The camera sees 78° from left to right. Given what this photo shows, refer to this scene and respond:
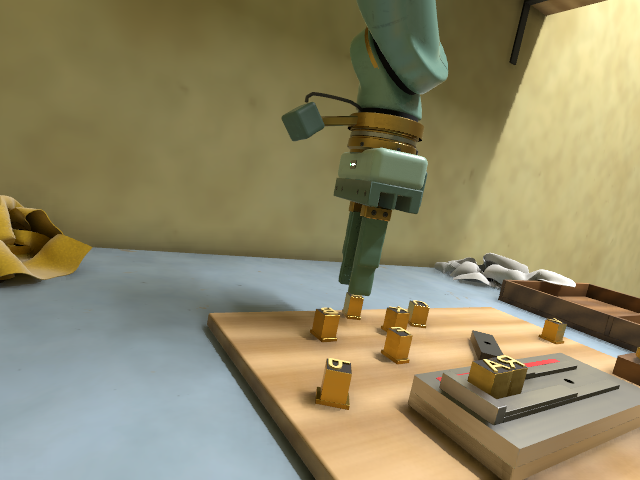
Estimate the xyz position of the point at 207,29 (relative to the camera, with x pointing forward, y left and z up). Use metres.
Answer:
(0.540, 0.154, 0.288)

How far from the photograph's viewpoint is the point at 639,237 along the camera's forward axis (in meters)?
1.433

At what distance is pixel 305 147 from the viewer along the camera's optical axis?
65.6cm

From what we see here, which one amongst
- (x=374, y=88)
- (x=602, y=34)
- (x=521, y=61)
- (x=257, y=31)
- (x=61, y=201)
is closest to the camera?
(x=374, y=88)

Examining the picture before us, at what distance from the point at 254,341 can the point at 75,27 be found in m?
0.439

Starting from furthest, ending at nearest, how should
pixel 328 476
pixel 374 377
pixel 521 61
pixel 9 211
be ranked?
pixel 521 61
pixel 9 211
pixel 374 377
pixel 328 476

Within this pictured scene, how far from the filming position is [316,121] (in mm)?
326

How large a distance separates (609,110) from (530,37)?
44.1 cm

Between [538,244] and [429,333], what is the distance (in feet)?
2.835

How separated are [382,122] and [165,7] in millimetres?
365

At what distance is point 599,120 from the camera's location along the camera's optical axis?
1.115 meters

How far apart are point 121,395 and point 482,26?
898 mm

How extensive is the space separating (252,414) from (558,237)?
3.843 feet

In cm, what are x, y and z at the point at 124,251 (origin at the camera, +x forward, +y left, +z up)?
(52.5, 26.0, -1.5)

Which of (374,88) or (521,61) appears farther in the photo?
(521,61)

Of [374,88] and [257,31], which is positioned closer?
[374,88]

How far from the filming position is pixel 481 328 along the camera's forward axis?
0.439m

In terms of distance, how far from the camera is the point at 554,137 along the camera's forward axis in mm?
1020

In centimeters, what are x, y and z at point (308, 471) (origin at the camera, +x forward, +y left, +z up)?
(19.1, 0.6, -11.2)

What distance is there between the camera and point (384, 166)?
1.038 feet

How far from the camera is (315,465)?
18.6cm

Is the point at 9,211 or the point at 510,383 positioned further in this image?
the point at 9,211

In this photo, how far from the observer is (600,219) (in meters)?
1.248
